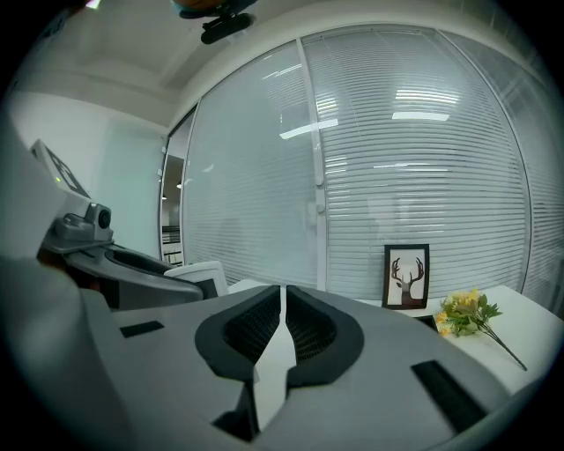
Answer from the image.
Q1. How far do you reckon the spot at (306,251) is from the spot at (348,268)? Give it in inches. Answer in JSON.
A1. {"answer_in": 7}

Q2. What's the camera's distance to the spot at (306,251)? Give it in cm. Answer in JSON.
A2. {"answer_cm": 50}

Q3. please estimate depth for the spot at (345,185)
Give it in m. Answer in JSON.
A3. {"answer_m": 0.44}

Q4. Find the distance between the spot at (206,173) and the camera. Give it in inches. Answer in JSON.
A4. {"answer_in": 33}

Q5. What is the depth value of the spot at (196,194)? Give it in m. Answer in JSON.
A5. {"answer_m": 0.90}

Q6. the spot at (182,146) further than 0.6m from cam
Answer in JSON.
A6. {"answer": true}

